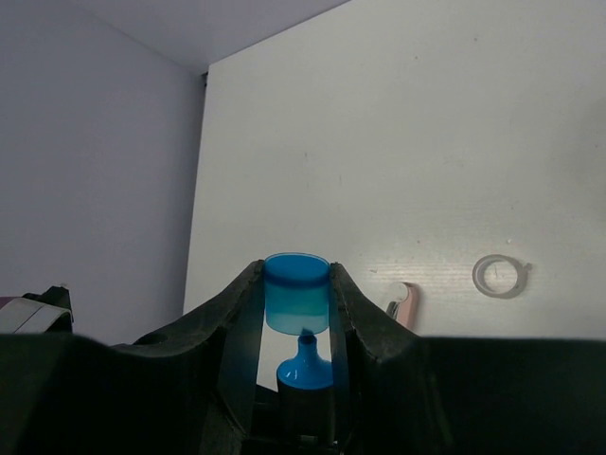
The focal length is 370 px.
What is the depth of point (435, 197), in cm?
49.0
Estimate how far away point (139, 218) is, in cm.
75.4
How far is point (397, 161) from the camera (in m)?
0.531
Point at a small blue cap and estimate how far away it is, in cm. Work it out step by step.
Position in the image: (306, 372)
Edge pixels: (301, 335), (305, 388)
Apparent size = sqrt((305 - 301)^2 + (388 - 335)^2) = 53 px
Actual size: about 2.2 cm
Depth = focal length * actual size / apparent size = 370 * 2.2 / 53 = 15.4 cm
